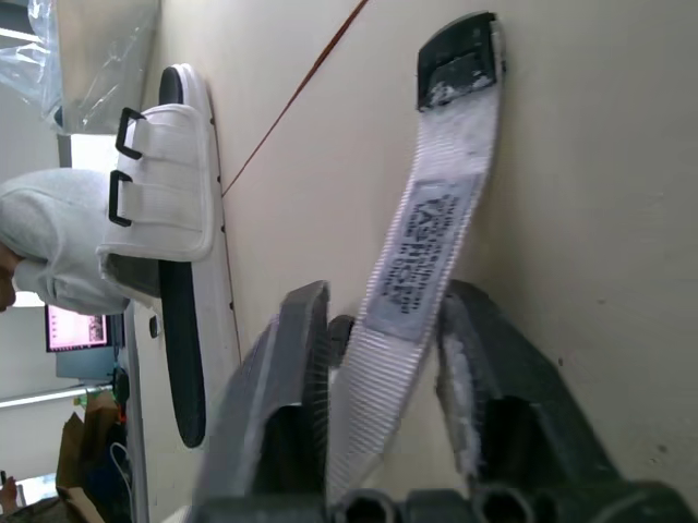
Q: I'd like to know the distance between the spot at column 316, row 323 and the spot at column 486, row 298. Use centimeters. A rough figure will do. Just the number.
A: 3
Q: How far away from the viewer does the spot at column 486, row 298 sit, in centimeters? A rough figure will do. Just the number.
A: 8
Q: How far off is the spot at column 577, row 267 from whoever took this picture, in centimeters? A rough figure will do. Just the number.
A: 8
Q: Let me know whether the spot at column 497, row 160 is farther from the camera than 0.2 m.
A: No
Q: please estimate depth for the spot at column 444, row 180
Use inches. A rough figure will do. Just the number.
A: 4
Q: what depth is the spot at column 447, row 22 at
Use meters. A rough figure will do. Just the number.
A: 0.11
